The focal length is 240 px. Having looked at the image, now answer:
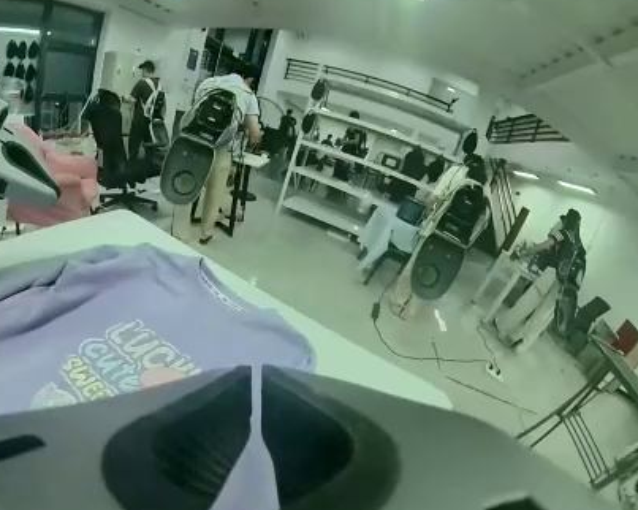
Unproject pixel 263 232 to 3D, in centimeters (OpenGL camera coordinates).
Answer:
(-59.7, 25.3, -255.5)

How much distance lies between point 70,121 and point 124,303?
473.2cm

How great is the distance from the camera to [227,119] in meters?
1.390

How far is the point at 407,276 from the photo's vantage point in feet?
6.787

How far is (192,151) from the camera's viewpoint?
1284 mm

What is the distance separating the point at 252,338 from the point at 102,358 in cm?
19.1

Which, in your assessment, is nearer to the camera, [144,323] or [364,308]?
[144,323]

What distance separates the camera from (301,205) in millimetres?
3390

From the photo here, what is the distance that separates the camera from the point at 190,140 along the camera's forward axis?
1.255 metres

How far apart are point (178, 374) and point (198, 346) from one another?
4.8 cm

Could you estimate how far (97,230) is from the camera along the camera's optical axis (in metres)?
0.360

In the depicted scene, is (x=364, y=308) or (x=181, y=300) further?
(x=364, y=308)

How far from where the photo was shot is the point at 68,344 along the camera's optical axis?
167 millimetres

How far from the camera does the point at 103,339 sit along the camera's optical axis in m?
0.199

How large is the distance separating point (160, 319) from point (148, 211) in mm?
2352

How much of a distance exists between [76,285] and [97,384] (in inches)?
5.84

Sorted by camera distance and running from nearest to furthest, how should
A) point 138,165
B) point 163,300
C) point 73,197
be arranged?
point 163,300 → point 73,197 → point 138,165

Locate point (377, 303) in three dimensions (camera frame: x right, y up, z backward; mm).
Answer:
(518, -418, -2125)

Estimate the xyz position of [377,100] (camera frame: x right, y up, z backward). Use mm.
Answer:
(841, 1970, -2855)

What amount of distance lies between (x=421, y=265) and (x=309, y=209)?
1.842 meters

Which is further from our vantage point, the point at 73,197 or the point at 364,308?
the point at 364,308

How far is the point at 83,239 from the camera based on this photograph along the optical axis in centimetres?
32.1

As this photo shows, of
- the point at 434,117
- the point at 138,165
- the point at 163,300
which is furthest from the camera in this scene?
the point at 434,117
